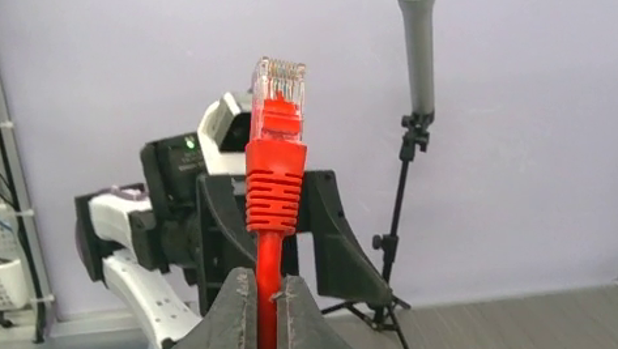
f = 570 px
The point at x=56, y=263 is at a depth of 85.1 cm.
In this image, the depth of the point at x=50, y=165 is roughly 79.9 cm.
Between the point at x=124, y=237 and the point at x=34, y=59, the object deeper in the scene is the point at x=34, y=59.
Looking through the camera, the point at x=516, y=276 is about 100.4 cm away.
